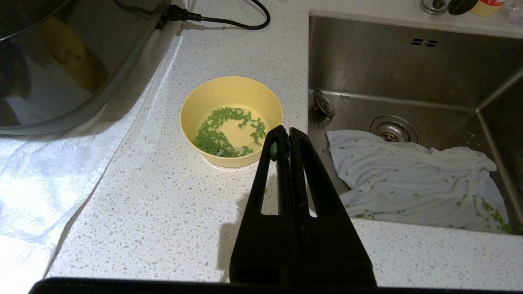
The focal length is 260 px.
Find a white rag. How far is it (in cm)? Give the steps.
Pixel: (412, 180)
Opposite edges: (334, 172), (498, 189)
Size in the image = √((498 - 334)² + (189 - 172)²) = 165 px
True size ≈ 33.1 cm
Distance from the camera = focal length × true size / size in the image = 260 × 33.1 / 165 = 52.2 cm
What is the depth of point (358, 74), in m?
0.56
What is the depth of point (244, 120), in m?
0.33
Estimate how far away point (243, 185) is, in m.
0.30
